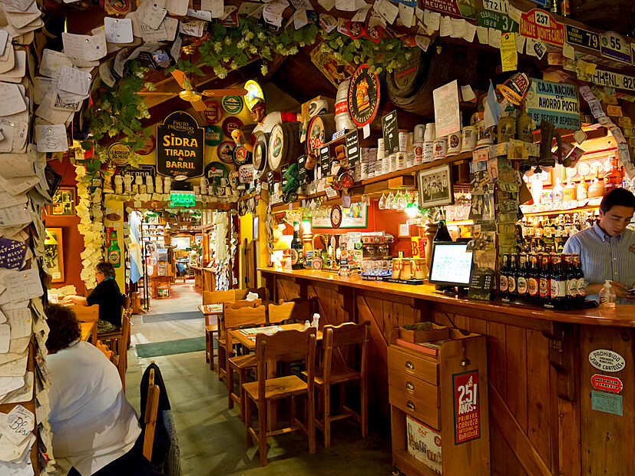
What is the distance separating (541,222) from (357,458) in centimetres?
388

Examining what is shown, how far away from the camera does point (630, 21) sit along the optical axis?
136 inches

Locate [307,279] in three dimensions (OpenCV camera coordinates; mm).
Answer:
(-128, 522, 5524)

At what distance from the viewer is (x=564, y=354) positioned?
8.13 ft

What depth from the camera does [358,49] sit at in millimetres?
2797

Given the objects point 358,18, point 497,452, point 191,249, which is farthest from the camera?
point 191,249

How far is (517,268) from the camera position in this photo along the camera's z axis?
2.76m

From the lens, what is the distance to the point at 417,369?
113 inches

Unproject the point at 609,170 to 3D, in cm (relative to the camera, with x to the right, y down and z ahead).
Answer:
(327, -76, 488)

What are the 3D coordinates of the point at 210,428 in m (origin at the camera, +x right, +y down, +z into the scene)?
(-0.97, 1.74, 3.96)

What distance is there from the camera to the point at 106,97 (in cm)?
238

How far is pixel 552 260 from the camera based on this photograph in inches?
103

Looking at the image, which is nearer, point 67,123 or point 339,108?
point 67,123

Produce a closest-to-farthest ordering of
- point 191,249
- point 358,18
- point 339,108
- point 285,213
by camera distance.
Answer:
point 358,18 → point 339,108 → point 285,213 → point 191,249

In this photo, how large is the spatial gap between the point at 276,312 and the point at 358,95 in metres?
2.38

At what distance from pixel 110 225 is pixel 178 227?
13461mm

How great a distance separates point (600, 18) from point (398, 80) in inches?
61.4

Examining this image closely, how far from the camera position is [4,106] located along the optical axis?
5.50 feet

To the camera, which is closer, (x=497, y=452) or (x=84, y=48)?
(x=84, y=48)

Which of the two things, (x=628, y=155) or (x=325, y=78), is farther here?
(x=325, y=78)

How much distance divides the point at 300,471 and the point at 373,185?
8.97 ft

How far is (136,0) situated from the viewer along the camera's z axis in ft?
6.54

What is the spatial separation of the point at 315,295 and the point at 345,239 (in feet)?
8.45
